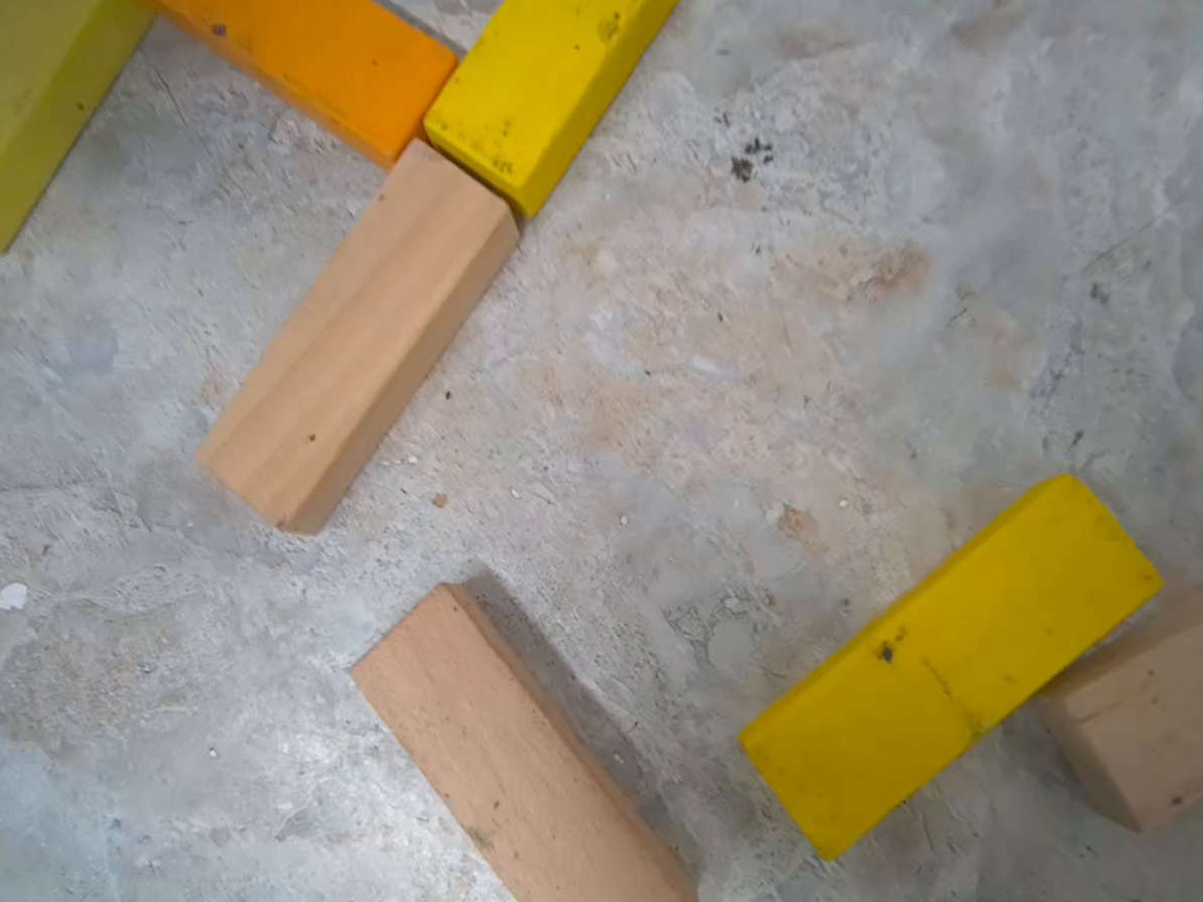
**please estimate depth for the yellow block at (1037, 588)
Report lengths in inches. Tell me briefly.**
The yellow block at (1037, 588) sits 5.7in from the camera.

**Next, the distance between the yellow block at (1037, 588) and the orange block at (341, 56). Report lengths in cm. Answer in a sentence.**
The real-world distance between the yellow block at (1037, 588) and the orange block at (341, 56) is approximately 20.2cm.

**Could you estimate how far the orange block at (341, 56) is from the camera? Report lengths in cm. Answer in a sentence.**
Along the camera's viewing axis, the orange block at (341, 56) is 16.9cm out.

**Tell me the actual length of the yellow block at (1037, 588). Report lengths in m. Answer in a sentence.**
Based on the photo, the length of the yellow block at (1037, 588) is estimated at 0.090m.

